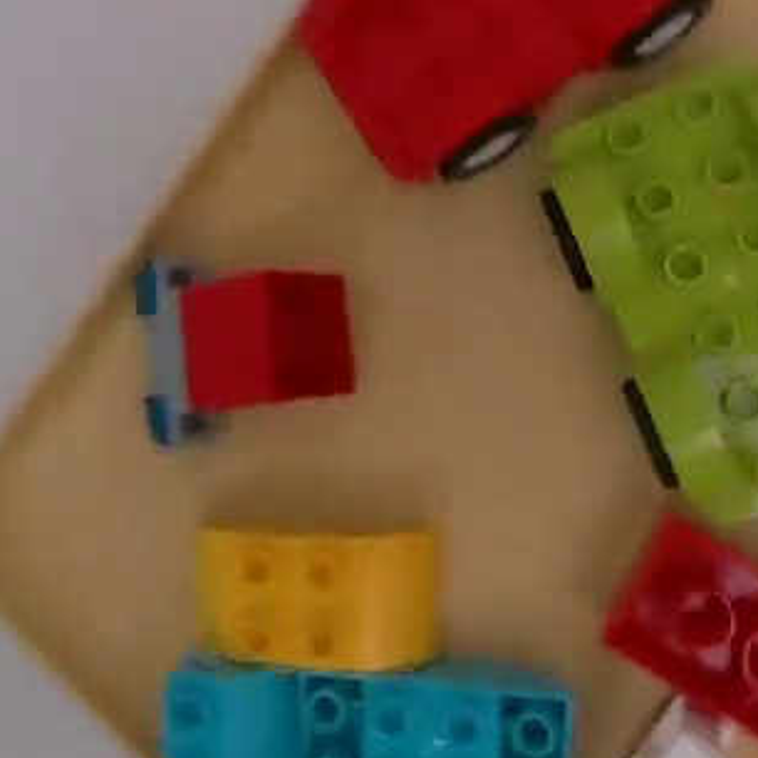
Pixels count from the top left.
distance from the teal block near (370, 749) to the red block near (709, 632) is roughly 8 cm
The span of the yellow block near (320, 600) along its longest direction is 6 cm.
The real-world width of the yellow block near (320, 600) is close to 3 cm.
